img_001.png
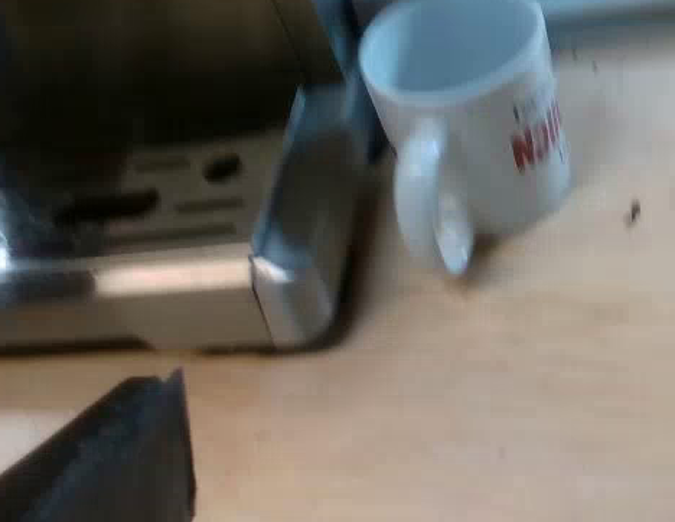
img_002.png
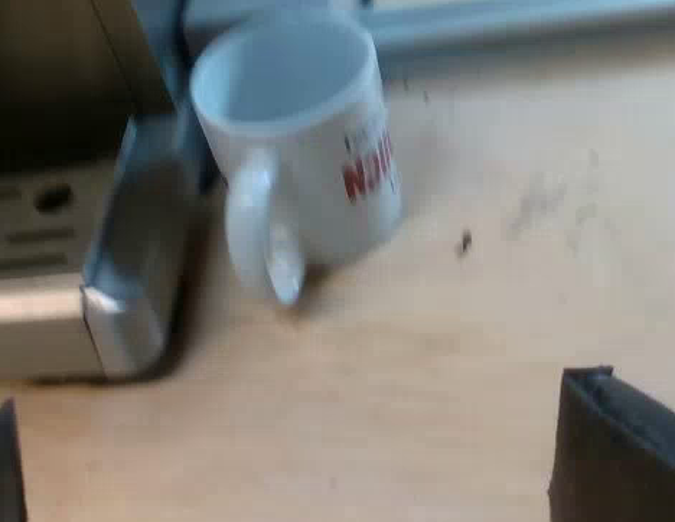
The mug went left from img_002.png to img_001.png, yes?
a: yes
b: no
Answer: b
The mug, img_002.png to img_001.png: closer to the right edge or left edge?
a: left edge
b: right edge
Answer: b
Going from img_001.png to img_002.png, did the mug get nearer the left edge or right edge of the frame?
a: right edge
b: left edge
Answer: b
